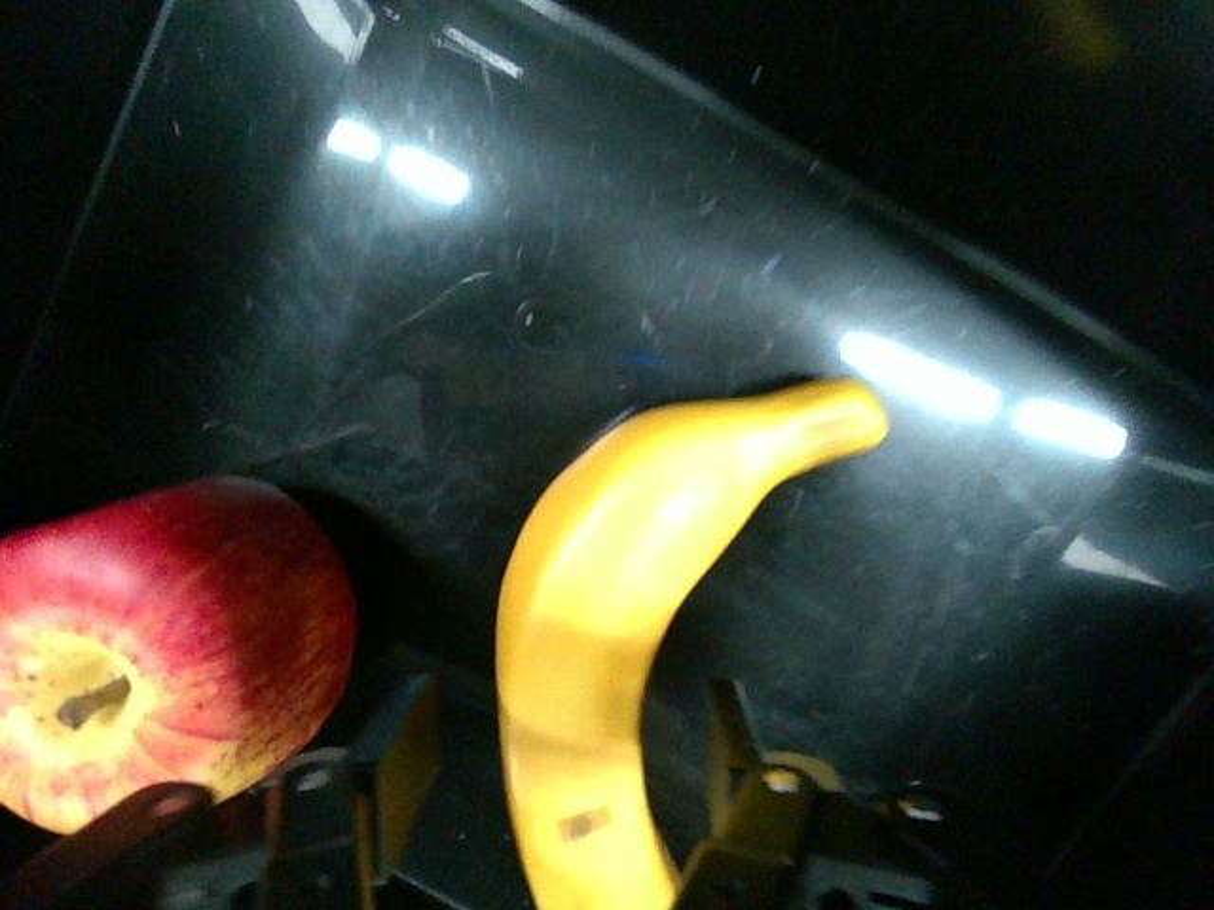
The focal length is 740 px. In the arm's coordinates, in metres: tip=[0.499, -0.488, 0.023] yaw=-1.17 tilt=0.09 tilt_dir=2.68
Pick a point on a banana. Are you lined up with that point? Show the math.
Banana: at (617, 541)
Where the gripper would land: (566, 740)
Gap right in the image: about 0.012 m
Gap up in the image: about 0.049 m
Image right, in the arm's axes = (cos(yaw), sin(yaw)) = (cos(-1.17), sin(-1.17)) = (0.390, -0.921)
Image up, in the arm's axes = (-sin(yaw), cos(yaw)) = (0.921, 0.390)
Move = gap right * image right + gap up * image up = 0.012 * (0.390, -0.921) + 0.049 * (0.921, 0.390) = (0.050, 0.008) m
Goal = tip + move = (0.499, -0.488) + (0.050, 0.008) = (0.549, -0.480) m
Distance to move = sqrt(0.050^2 + 0.008^2) = 0.051 m
Lined up (within 0.02 m)? 0.051 >= 0.02, so no
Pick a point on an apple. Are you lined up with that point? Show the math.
Apple: at (179, 617)
Where the gripper would land: (566, 740)
Gap right in the image: about -0.063 m
Gap up in the image: about 0.041 m
Image right, in the arm's axes = (cos(yaw), sin(yaw)) = (cos(-1.17), sin(-1.17)) = (0.390, -0.921)
Image up, in the arm's axes = (-sin(yaw), cos(yaw)) = (0.921, 0.390)
Move = gap right * image right + gap up * image up = -0.063 * (0.390, -0.921) + 0.041 * (0.921, 0.390) = (0.013, 0.074) m
Goal = tip + move = (0.499, -0.488) + (0.013, 0.074) = (0.512, -0.414) m
Distance to move = sqrt(0.013^2 + 0.074^2) = 0.075 m
Lined up (within 0.02 m)? 0.075 >= 0.02, so no
